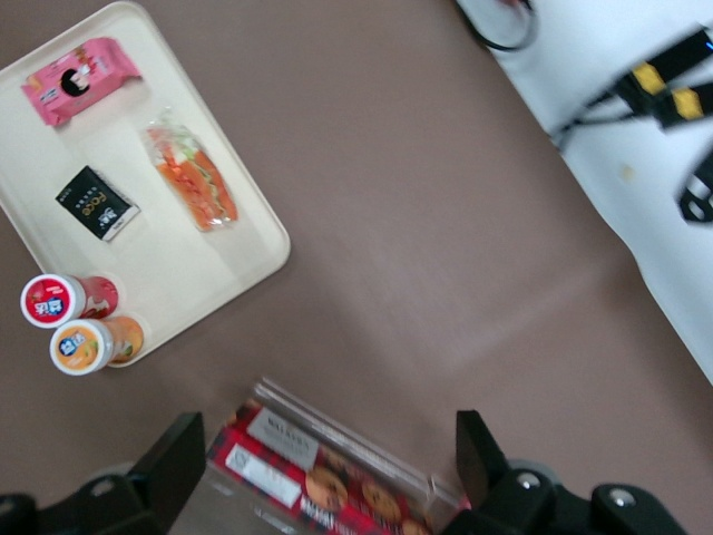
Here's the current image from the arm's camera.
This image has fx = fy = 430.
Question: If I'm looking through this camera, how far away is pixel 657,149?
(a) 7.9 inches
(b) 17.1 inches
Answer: (b)

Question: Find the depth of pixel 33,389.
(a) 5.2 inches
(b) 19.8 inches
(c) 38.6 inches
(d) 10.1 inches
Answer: (b)

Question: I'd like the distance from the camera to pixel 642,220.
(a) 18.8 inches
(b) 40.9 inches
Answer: (a)

